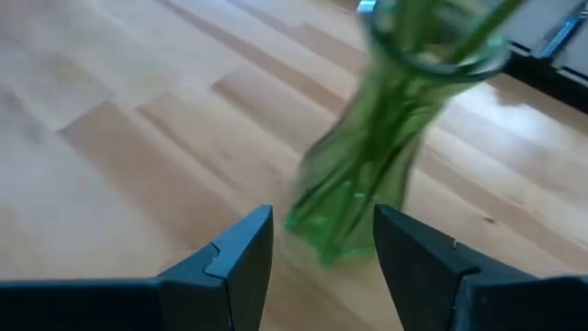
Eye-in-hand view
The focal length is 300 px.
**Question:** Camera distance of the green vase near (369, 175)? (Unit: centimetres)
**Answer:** 13.7

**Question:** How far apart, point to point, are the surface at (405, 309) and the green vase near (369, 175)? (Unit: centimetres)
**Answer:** 6.6

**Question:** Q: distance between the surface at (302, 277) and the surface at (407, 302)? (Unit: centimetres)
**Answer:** 9.9

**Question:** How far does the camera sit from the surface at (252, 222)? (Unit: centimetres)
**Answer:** 8.8

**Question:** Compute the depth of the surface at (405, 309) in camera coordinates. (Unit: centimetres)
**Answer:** 8.2

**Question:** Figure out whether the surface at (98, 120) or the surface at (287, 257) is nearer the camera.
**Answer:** surface at (287, 257)

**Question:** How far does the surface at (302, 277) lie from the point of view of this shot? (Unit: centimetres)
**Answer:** 17.1

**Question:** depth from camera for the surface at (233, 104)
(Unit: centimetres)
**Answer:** 22.7

